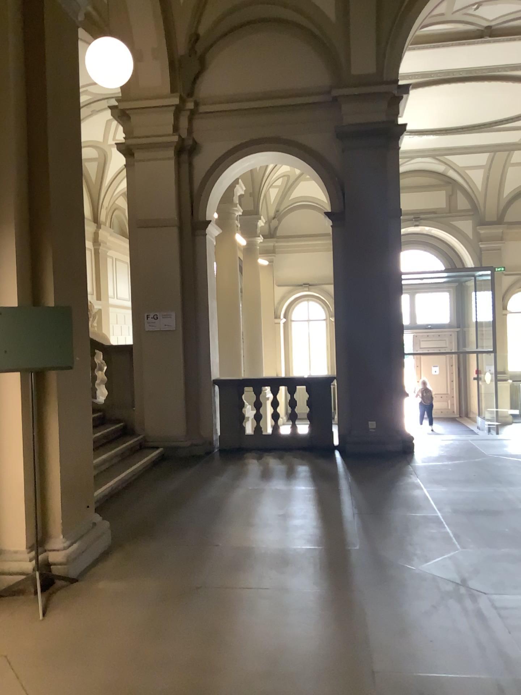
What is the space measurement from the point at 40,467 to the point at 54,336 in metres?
0.87

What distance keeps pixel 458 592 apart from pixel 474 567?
0.39 metres

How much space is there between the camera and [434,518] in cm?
468

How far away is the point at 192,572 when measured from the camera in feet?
12.5

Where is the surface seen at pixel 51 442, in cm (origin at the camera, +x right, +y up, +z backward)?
(-136, -67, -377)

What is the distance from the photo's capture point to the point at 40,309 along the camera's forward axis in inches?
144

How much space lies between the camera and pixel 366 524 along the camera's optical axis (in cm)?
462

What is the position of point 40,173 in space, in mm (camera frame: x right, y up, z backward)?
(-1470, 1116, -3877)

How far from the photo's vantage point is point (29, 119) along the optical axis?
3.83 metres

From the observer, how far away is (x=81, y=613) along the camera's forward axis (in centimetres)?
329

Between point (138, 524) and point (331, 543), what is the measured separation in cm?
162

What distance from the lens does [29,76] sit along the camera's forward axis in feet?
12.6

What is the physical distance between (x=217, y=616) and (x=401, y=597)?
1.08m

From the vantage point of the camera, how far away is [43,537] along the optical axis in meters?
3.81

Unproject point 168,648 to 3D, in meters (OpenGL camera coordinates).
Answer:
(-0.46, -1.55, -2.90)

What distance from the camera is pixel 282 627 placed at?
3.09 m
